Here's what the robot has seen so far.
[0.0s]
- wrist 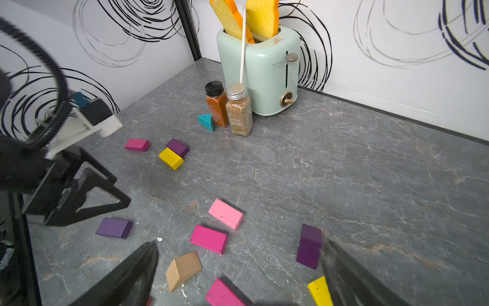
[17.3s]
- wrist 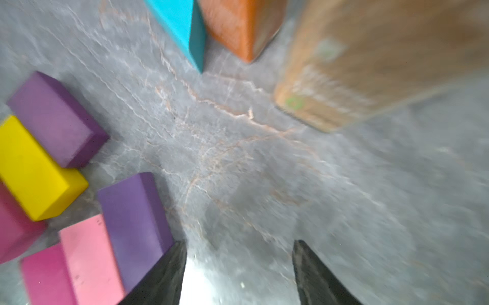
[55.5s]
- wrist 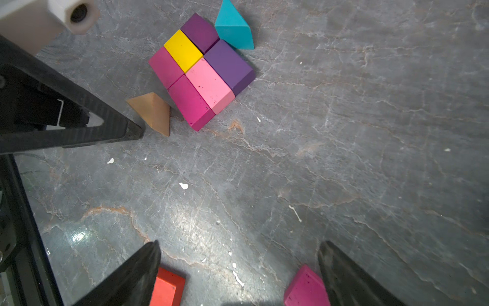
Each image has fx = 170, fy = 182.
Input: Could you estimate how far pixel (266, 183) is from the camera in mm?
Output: 162 mm
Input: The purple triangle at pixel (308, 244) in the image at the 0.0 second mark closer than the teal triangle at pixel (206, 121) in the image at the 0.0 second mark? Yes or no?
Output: Yes
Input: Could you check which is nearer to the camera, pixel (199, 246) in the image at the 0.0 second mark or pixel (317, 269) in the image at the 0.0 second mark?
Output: Pixel (317, 269) in the image at the 0.0 second mark
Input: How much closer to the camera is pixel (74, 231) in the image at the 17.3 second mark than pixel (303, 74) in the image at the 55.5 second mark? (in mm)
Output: 72 mm
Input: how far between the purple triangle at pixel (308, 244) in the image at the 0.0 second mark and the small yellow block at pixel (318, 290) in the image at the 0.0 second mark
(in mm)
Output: 52 mm
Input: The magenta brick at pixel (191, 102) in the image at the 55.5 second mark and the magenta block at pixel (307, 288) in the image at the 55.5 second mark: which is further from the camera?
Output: The magenta brick
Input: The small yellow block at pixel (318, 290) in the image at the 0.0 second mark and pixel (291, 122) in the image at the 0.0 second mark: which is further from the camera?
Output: Pixel (291, 122) in the image at the 0.0 second mark
